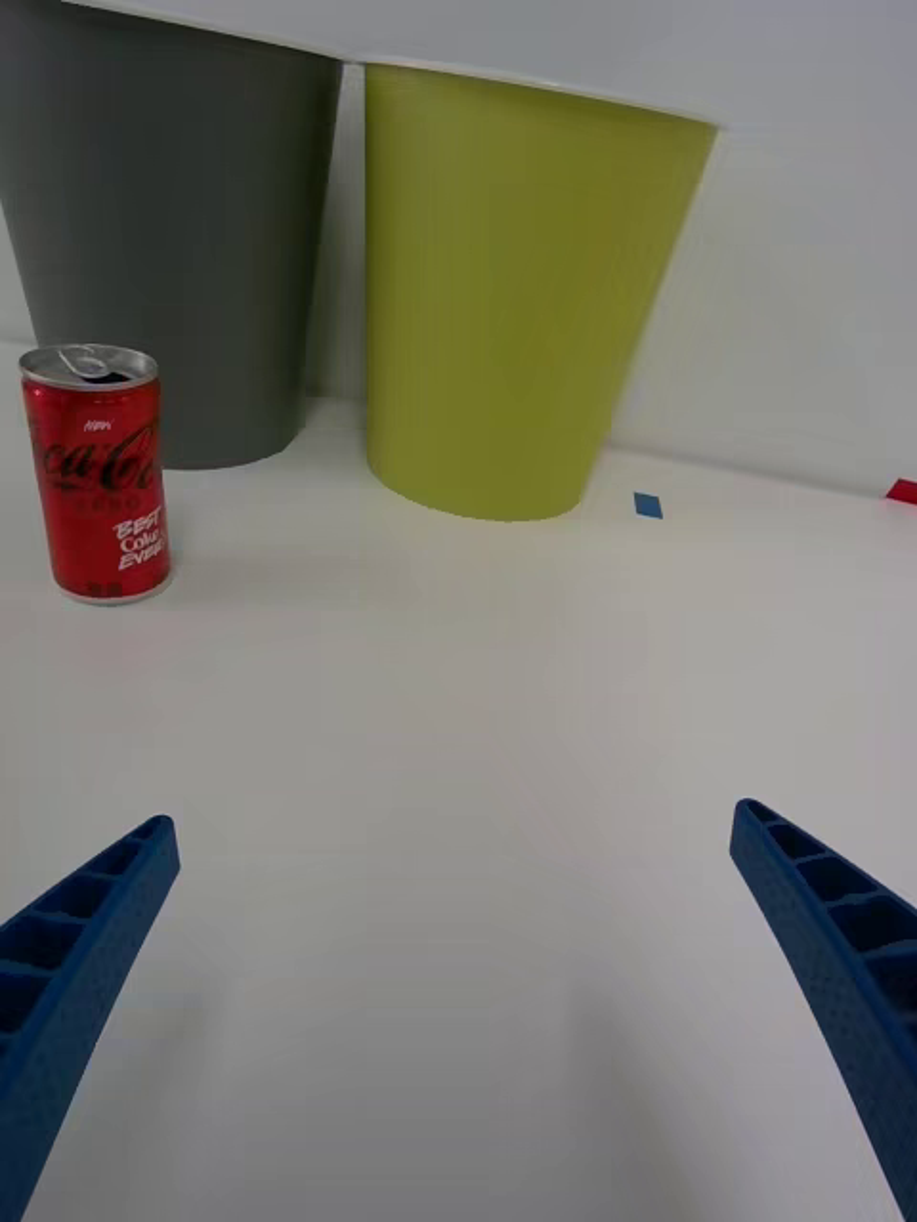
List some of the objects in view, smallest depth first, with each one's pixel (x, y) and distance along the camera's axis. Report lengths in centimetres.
red soda can: [92, 409]; 29.2 cm
dark gray bin: [163, 186]; 37.3 cm
yellow-green bin: [520, 237]; 37.6 cm

